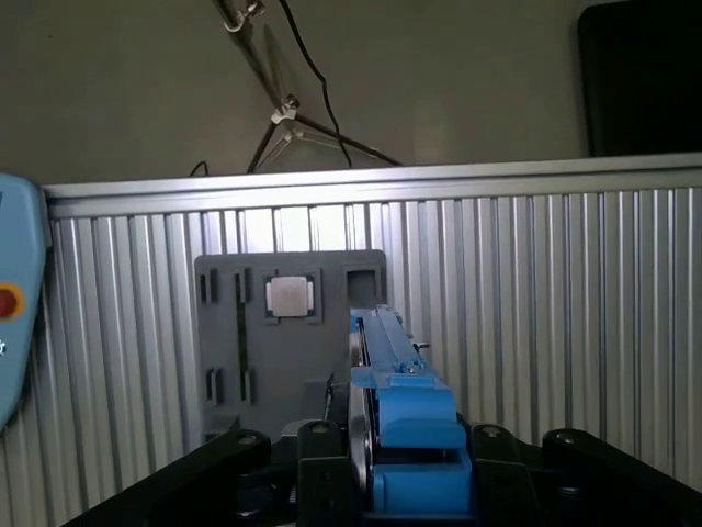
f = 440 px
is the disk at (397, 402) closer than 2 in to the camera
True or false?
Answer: false
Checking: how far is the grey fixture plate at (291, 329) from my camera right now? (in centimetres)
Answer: 46.8 cm
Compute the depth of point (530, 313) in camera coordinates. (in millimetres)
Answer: 483 mm
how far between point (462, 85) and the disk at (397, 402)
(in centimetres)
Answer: 131.9 cm
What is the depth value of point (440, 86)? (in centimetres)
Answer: 125.9 cm
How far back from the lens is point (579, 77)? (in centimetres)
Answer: 126.5 cm
